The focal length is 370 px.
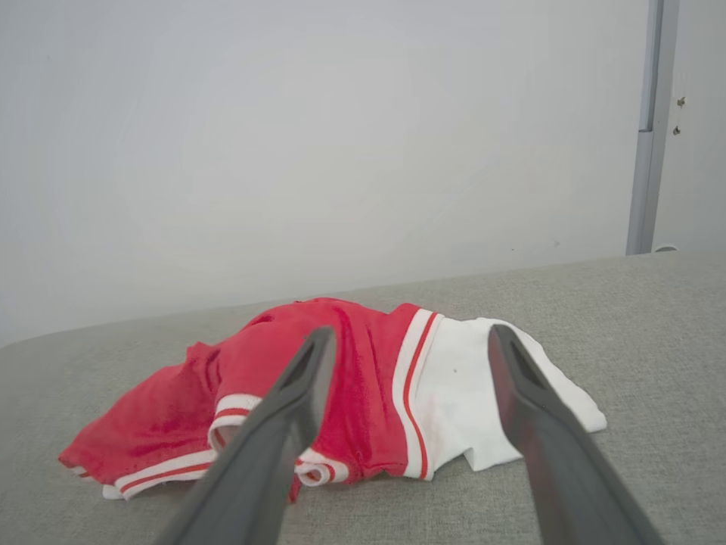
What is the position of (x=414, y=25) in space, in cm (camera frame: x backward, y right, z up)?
(-44.7, 6.2, 30.0)

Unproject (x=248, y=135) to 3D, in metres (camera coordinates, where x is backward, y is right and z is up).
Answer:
(-0.537, -0.158, 0.189)

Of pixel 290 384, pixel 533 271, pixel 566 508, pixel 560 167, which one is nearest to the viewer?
pixel 566 508

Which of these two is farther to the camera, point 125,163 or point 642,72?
point 125,163

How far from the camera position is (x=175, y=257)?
646 mm

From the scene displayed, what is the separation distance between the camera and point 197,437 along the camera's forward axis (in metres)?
0.213

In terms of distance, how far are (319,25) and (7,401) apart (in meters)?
0.542

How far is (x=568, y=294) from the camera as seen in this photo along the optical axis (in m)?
0.331

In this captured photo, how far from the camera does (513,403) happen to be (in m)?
0.080

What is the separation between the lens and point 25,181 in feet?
2.034

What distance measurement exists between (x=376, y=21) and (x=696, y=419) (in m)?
0.498

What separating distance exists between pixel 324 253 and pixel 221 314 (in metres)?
0.188

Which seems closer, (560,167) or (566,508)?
(566,508)

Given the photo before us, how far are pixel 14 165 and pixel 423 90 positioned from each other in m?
0.629

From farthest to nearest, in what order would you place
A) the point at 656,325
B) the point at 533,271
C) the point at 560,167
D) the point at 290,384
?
the point at 560,167 > the point at 533,271 > the point at 656,325 > the point at 290,384

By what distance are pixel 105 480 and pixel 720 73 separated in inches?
29.63

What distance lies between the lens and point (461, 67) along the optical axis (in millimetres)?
460

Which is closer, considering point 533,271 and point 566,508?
point 566,508

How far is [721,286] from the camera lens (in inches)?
11.65

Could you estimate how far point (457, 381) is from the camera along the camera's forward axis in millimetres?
244

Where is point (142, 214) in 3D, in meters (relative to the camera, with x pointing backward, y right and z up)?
(-0.617, -0.342, 0.090)

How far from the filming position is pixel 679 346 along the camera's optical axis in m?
0.243

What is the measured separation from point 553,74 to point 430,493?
19.22 inches
